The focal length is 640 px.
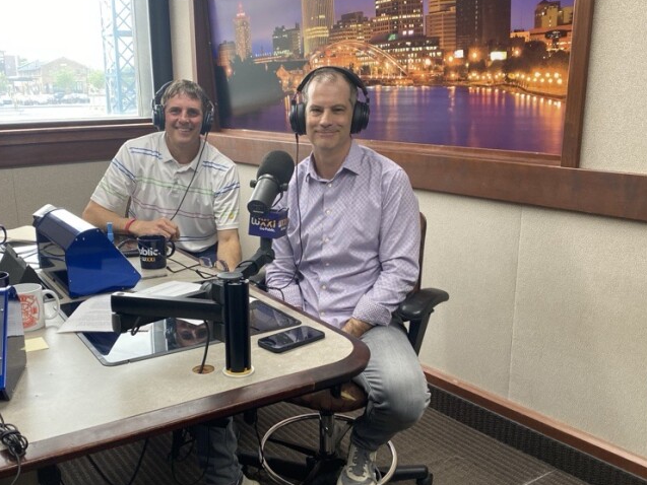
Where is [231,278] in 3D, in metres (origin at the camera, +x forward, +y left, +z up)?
(1.22, 0.18, -0.07)

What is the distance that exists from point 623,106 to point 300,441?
1525 mm

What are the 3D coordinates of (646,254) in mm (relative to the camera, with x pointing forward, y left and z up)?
(1918, -924, -35)

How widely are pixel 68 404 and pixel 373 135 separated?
1954mm

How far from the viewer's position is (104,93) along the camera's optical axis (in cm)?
391

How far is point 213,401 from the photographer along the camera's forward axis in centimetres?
113

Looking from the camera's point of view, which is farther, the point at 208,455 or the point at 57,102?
the point at 57,102

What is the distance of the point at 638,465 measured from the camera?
6.59 ft

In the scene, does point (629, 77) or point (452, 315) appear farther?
point (452, 315)

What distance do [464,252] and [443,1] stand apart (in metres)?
0.92

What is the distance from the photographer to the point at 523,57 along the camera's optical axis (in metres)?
2.20

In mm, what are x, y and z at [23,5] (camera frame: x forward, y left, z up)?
(3500, 1673, 1325)

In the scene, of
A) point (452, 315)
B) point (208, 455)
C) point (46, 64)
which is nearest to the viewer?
point (208, 455)

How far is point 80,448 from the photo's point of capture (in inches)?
38.0

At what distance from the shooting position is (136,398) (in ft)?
3.68

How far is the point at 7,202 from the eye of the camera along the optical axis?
353 cm

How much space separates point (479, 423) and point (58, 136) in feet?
9.05

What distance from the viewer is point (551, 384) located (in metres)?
2.23

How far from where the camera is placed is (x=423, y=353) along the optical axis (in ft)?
8.79

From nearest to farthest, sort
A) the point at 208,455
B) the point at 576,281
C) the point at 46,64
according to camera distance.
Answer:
the point at 208,455 → the point at 576,281 → the point at 46,64

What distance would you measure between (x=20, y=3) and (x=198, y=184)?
1.85m

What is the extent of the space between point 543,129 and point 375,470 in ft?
4.01
